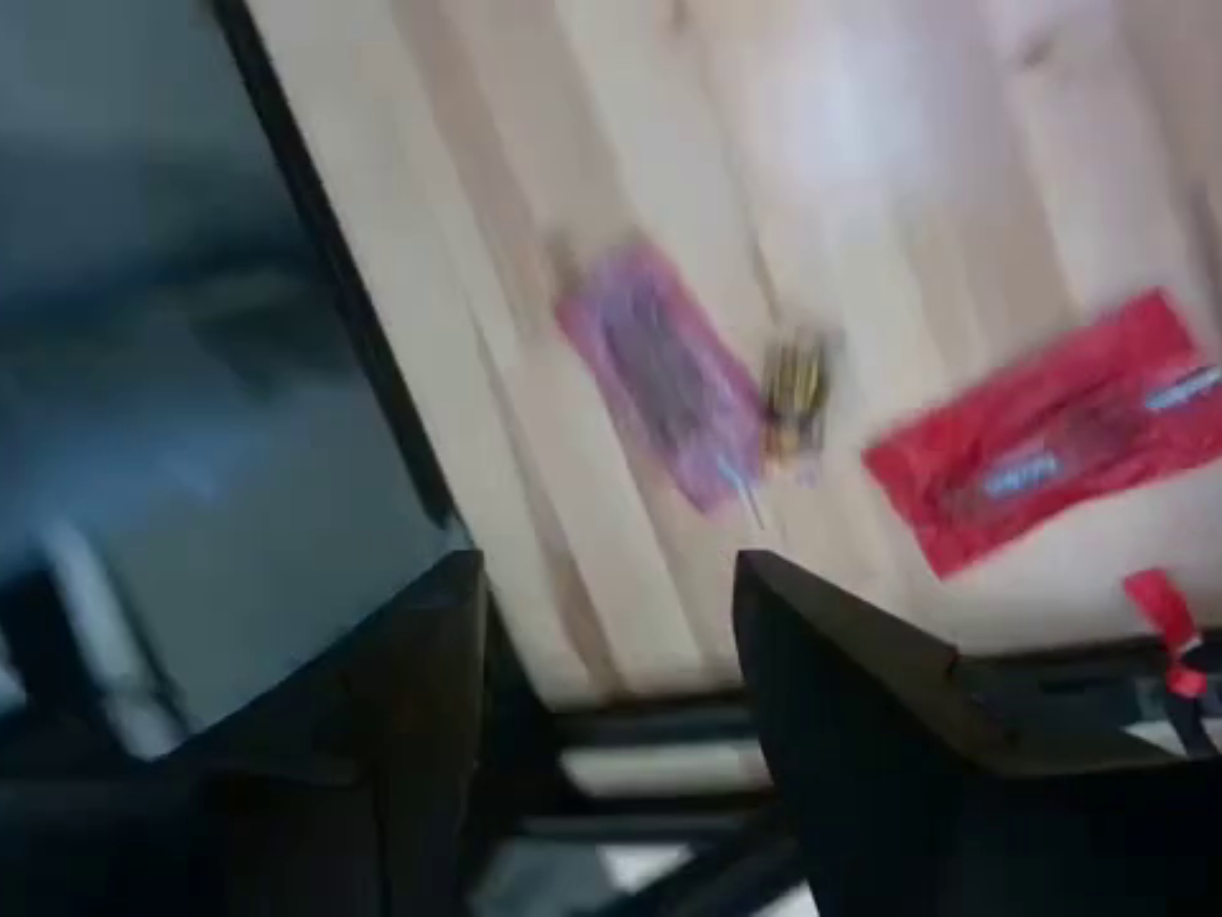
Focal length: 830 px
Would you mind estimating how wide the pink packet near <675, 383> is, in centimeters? 5.6
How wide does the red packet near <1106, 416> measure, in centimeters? 5.2
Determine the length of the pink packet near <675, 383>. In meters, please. 0.110
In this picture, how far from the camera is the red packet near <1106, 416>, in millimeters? 278
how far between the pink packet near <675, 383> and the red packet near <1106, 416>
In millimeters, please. 152
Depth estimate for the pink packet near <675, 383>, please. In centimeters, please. 34.4
